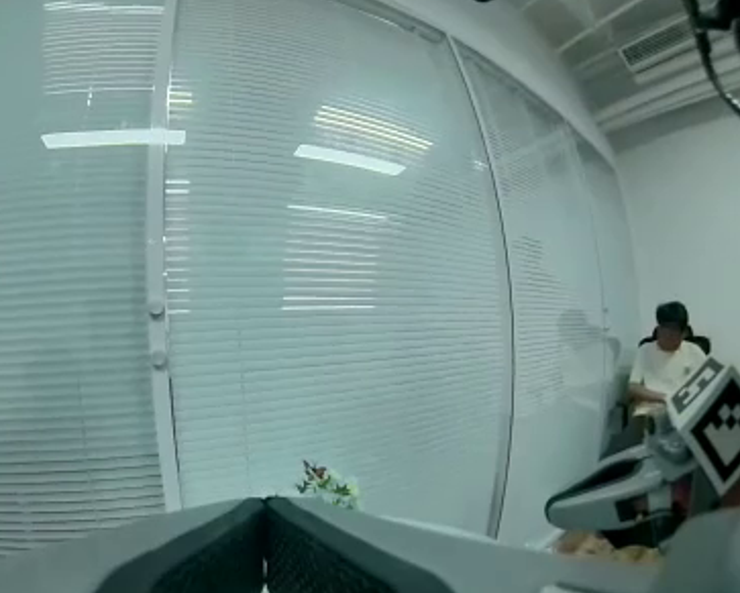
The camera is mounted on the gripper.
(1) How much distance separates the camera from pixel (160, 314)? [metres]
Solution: 0.475 metres
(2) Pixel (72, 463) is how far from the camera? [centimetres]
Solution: 33.1 centimetres
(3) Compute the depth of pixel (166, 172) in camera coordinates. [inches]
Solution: 21.1 inches
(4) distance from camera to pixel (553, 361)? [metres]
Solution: 1.332 metres
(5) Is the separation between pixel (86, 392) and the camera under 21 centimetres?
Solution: no
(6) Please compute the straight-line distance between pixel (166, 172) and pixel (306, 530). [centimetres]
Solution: 69.6 centimetres
